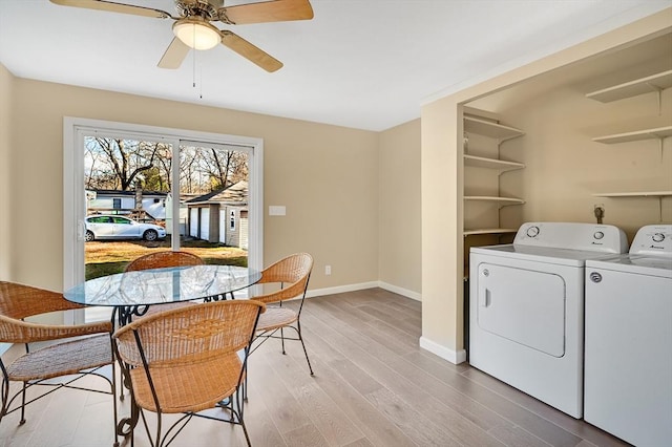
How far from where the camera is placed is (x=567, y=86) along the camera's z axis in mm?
2613

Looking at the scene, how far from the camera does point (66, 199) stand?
2.93m

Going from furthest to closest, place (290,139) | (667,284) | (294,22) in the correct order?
(290,139)
(294,22)
(667,284)

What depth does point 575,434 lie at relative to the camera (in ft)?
5.55

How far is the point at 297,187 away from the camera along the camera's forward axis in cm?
413

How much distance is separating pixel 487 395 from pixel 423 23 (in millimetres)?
2395

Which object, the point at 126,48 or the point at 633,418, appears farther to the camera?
the point at 126,48

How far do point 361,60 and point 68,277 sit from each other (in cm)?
327

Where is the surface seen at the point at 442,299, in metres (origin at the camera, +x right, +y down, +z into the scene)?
(0.89, 0.64, 2.63)

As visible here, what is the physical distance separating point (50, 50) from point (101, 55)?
0.33m

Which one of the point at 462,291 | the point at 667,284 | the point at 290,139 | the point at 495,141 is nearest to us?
the point at 667,284

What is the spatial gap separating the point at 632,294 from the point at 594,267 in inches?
8.1

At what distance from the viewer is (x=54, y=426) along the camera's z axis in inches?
68.4

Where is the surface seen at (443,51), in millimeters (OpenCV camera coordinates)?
(768, -1226, 2246)

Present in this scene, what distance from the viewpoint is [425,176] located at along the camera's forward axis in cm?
278

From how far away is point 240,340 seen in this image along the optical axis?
1.35m

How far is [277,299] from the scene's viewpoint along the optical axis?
2.12 m

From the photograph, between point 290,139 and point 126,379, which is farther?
point 290,139

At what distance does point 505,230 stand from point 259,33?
2494 mm

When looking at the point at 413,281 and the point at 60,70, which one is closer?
the point at 60,70

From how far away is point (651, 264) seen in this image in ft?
5.34

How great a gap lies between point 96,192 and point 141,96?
1.07 metres

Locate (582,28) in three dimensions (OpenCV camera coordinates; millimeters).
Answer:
(1439, -1139, 1839)
